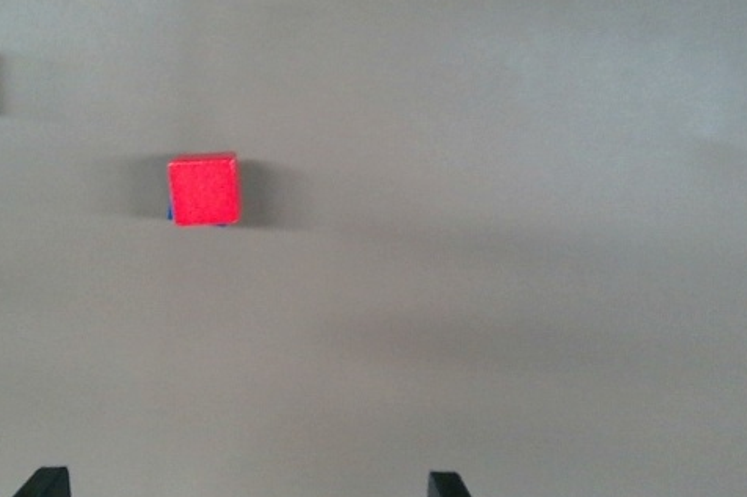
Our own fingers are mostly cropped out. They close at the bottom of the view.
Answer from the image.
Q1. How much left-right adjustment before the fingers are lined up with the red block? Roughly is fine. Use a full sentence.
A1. Lining my fingers up with the red block takes a sideways move of 6 cm left.

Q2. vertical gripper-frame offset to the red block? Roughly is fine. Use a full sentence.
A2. In the end effector's frame, the red block's up/down displacement from the approach line is 9 cm up.

